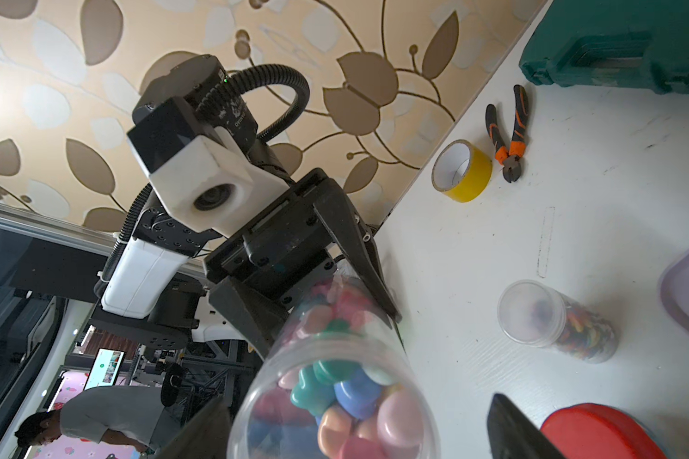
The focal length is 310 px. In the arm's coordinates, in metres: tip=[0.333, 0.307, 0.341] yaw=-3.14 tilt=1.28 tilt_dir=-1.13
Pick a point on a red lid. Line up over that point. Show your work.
Red lid: pixel (597, 436)
Spot straight below the gripper: (622, 441)
Error right in the image ≈ -0.012 m
Error up in the image ≈ 0.003 m
Image right, in the arm's axes = (cos(yaw), sin(yaw)) = (cos(-3.14), sin(-3.14)) = (-1.000, -0.002)
Image up, in the arm's axes = (-sin(yaw), cos(yaw)) = (0.002, -1.000)
Move = error right · image right + error up · image up = -0.012 · (-1.000, -0.002) + 0.003 · (0.002, -1.000) = (0.012, -0.003) m
Target = tip + move = (0.333, 0.307) + (0.012, -0.003) = (0.345, 0.304) m
Length of the move = √(0.012² + (-0.003)²) = 0.012 m
Lined up already (within 0.02 m)? 0.012 < 0.02, so yes
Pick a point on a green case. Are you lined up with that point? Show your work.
Green case: pixel (674, 30)
Spot straight below the gripper: (622, 441)
Error right in the image ≈ 0.148 m
Error up in the image ≈ 0.318 m
Image right, in the arm's axes = (cos(yaw), sin(yaw)) = (cos(-3.14), sin(-3.14)) = (-1.000, -0.002)
Image up, in the arm's axes = (-sin(yaw), cos(yaw)) = (0.002, -1.000)
Move = error right · image right + error up · image up = 0.148 · (-1.000, -0.002) + 0.318 · (0.002, -1.000) = (-0.147, -0.318) m
Target = tip + move = (0.333, 0.307) + (-0.147, -0.318) = (0.186, -0.011) m
Length of the move = √((-0.147)² + (-0.318)²) = 0.350 m
Lined up (within 0.02 m)? 0.350 ≥ 0.02, so no
